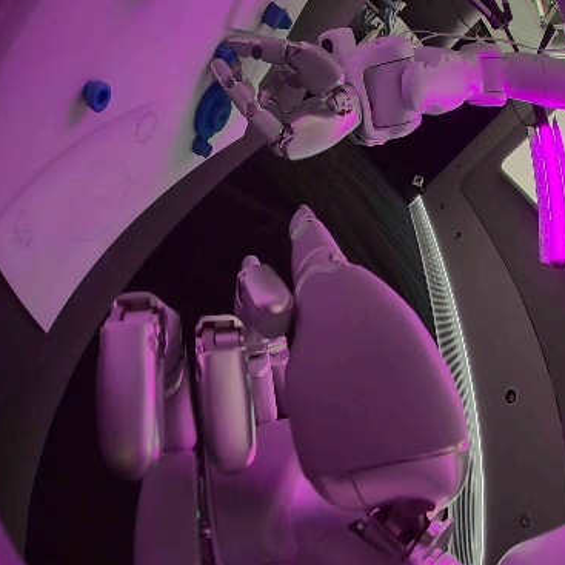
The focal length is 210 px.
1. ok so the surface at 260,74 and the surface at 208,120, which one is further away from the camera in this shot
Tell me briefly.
Farther: the surface at 260,74
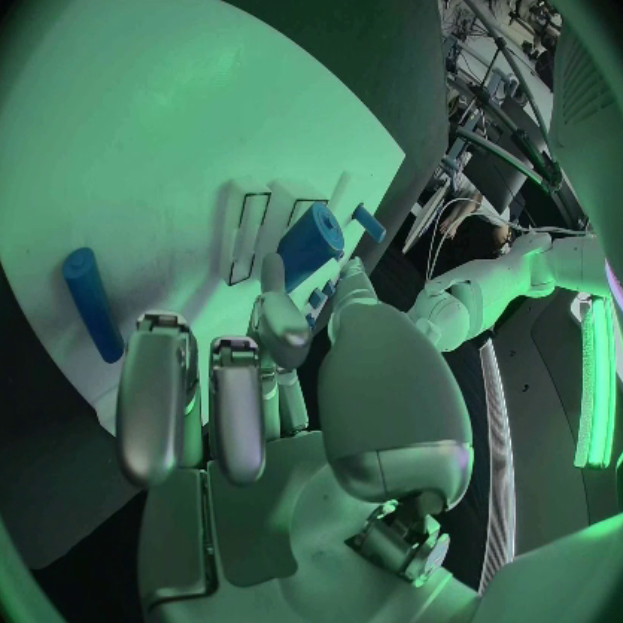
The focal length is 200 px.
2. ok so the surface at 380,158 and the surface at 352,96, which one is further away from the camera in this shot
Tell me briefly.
Farther: the surface at 380,158
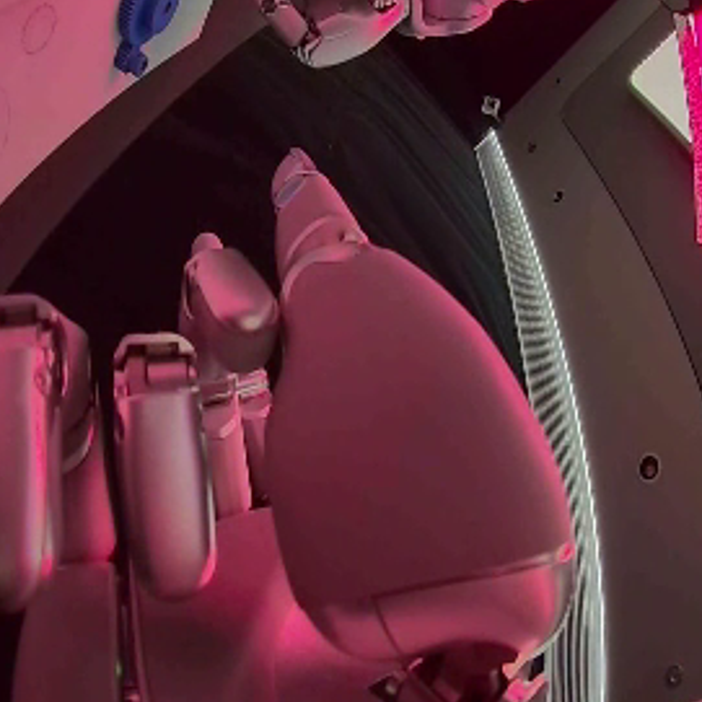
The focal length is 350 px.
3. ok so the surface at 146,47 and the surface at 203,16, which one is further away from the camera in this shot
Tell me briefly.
Farther: the surface at 203,16
